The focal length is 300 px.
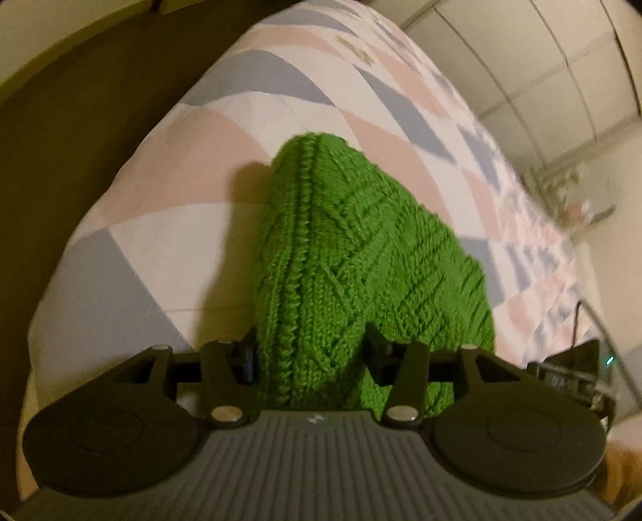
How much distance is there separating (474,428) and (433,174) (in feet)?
1.316

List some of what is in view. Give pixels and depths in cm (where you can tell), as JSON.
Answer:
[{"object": "quilted bed cover", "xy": [180, 200], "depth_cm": 16.4}, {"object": "dark floor strip", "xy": [80, 120], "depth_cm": 62.8}, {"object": "green cable-knit garment", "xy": [341, 261]}]

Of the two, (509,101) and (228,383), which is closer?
(228,383)

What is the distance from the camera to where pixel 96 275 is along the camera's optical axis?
12.6 centimetres

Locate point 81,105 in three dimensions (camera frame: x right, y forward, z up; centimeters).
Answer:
(-74.8, 63.7, 48.1)

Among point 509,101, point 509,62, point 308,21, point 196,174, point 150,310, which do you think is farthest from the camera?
point 509,101

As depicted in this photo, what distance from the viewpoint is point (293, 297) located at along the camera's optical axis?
0.363ft

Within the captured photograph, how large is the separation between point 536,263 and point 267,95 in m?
1.070

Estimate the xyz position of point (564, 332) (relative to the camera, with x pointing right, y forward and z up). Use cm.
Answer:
(111.2, 94.4, -34.5)

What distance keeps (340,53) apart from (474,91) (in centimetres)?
197.5

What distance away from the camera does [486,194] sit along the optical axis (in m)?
0.534

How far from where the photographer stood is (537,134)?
178.7 cm

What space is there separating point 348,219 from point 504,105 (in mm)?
2396

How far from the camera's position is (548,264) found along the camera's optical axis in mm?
1122

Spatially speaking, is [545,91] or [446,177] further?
[545,91]

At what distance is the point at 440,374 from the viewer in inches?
3.45

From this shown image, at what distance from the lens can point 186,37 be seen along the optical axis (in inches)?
39.49

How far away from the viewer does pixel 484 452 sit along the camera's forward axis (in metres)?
0.043
